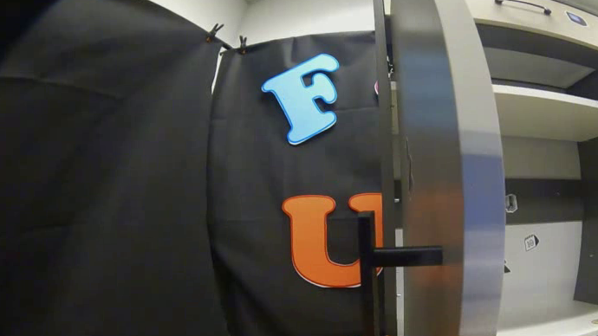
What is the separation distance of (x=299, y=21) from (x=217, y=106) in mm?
430

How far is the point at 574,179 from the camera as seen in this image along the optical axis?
1.246 ft

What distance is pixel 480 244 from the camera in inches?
3.48

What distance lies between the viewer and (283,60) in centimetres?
83.3

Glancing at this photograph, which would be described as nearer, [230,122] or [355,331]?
[355,331]

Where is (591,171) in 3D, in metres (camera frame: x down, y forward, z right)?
(-0.037, 0.336, 0.587)

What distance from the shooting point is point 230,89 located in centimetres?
85.3

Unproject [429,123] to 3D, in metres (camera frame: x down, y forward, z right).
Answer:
(-0.032, 0.147, 0.073)

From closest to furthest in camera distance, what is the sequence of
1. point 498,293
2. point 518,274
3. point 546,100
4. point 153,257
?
point 498,293 < point 546,100 < point 518,274 < point 153,257

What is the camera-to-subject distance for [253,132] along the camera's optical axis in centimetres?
79.7

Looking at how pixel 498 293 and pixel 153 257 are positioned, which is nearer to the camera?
pixel 498 293

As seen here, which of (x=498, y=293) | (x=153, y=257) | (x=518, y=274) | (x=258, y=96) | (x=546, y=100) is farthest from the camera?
(x=258, y=96)

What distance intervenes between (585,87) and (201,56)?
3.265 feet

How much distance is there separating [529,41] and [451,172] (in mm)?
404

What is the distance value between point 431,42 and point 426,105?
0.150ft

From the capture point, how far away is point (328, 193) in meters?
0.693

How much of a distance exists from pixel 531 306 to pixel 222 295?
0.822 m

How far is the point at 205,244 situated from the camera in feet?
2.342

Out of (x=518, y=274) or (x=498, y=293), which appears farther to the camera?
(x=518, y=274)

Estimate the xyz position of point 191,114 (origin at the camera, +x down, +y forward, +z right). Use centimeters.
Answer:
(-18.1, 74.6, -31.2)

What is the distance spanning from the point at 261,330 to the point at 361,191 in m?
0.535

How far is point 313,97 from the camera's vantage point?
30.26 inches

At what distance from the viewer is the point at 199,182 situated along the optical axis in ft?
2.434
